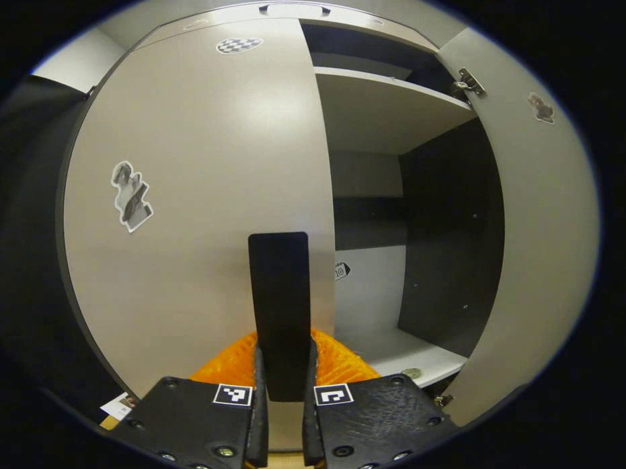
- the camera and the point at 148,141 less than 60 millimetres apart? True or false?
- false
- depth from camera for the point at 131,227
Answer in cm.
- The depth is 13.0 centimetres.
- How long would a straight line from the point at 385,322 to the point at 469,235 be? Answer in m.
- Looks like 0.291 metres.
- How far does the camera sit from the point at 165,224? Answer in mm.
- The depth is 137 millimetres.
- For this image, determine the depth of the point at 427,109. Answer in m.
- Roughly 0.226 metres.
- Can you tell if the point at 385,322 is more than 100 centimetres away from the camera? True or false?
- false
